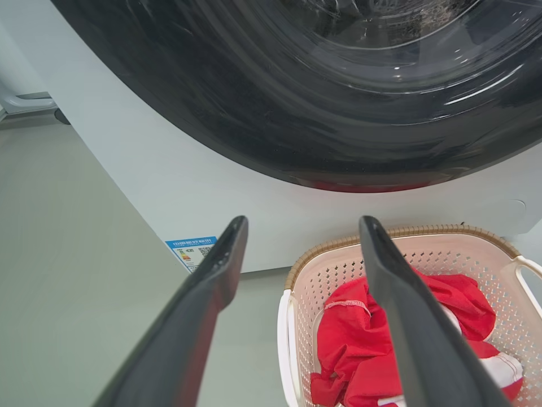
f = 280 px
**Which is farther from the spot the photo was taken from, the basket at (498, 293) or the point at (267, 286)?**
the point at (267, 286)

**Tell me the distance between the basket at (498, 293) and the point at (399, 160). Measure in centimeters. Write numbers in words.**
twenty-three centimetres

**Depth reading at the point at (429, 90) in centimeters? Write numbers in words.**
twenty-five centimetres

